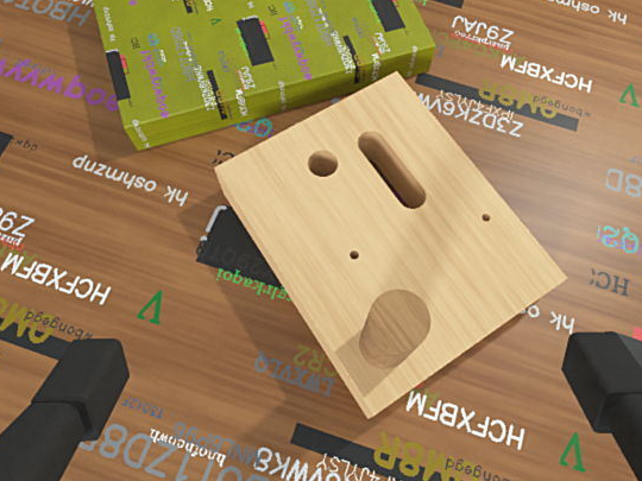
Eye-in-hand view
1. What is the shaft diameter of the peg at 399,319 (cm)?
2.4
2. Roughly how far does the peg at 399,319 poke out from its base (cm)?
5.2
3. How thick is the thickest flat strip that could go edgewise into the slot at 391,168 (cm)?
1.5
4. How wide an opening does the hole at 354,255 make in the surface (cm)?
0.5
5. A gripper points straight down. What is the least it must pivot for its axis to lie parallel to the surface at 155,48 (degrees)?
90
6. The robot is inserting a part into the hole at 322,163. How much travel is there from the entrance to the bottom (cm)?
2.3
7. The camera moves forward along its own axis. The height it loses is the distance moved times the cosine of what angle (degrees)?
21
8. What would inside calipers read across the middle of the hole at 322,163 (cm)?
1.6
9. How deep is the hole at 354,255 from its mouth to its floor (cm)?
0.8
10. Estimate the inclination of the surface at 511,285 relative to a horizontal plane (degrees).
0
